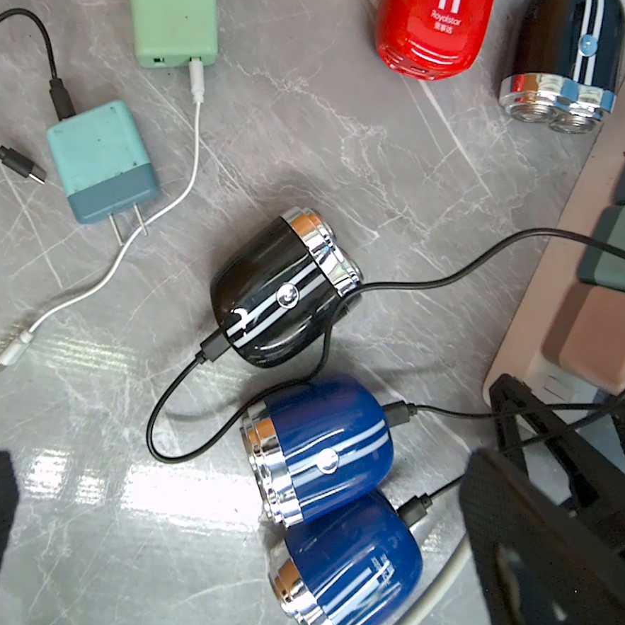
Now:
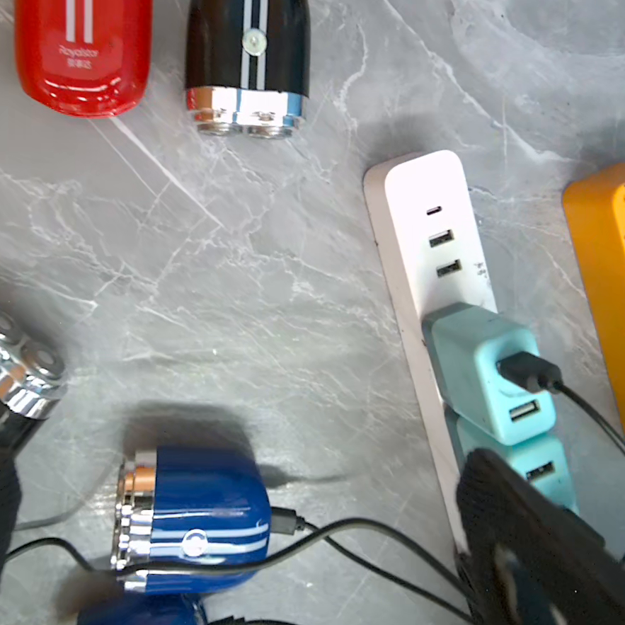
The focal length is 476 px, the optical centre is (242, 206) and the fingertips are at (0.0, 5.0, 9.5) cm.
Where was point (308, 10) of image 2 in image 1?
[619, 31]
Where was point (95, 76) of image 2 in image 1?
[445, 41]
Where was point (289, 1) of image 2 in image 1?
[615, 18]
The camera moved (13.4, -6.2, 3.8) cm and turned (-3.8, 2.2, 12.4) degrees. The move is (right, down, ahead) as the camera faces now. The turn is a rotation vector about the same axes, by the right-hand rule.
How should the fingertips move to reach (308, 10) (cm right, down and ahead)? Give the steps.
Match in image 1: (619, 31)
Lens distortion: small
Without the rotation = (619, 31) rotated by (3.8, -2.2, -12.4) degrees = (552, -76)
Disparity in x = 552 - 308 = 244 px
Pixels from centre = 552 - 242 = 310 px
Depth = (focal length × move right - pixels from centre × move ahead) / disparity = (476 × 13.4 - 310 × 3.8) / 244 = (6378.4 - 1178) / 244 = 5200.4 / 244 = 21.3 cm
Right of the camera ≈ 3.0 cm
Down from the camera ≈ -8.2 cm
Offset = (right, down, depth) - fingertips = (3.0, -8.2, 21.3) - (0.0, 5.0, 9.5) = (3.0, -13.2, 11.8) cm
Between the fingers? no
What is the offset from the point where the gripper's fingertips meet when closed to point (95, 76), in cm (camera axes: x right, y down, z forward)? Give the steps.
Match in image 1: (445, 41)
Lens distortion: small
Without the rotation = (445, 41) rotated by (3.8, -2.2, -12.4) degrees = (385, -31)
Disparity in x = 385 - 95 = 290 px
Pixels from centre = 385 - 242 = 143 px
Depth = (focal length × move right - pixels from centre × move ahead) / disparity = (476 × 13.4 - 143 × 3.8) / 290 = (6378.4 - 543.4) / 290 = 5835 / 290 = 20.1 cm
Right of the camera ≈ -6.2 cm
Down from the camera ≈ -5.2 cm
Offset = (right, down, depth) - fingertips = (-6.2, -5.2, 20.1) - (0.0, 5.0, 9.5) = (-6.2, -10.2, 10.6) cm
Between the fingers? no
